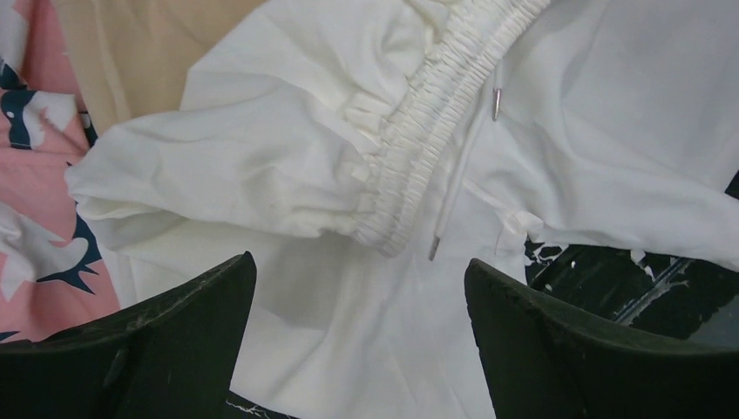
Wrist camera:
Prompt: If someone dragged the drawstring at 457,176 to the white fabric at 306,150, would that drag bring the object closer to the camera or farther from it? Return JSON.
Response: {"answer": "closer"}

Prompt: Which horizontal direction must the pink patterned garment at 57,292 itself travel to be centred in the picture? Return JSON.
Response: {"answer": "right"}

Prompt: compared to the white fabric at 306,150, is the pink patterned garment at 57,292 closer to or farther from the camera? Return JSON.
Response: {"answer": "farther"}

Prompt: For the drawstring at 457,176 to come in line with the fixed gripper, does it have to move right? Return JSON.
Response: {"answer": false}

Prompt: To bring the drawstring at 457,176 to the white fabric at 306,150, is the motion to the right or to the left in the image? Return JSON.
Response: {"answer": "left"}

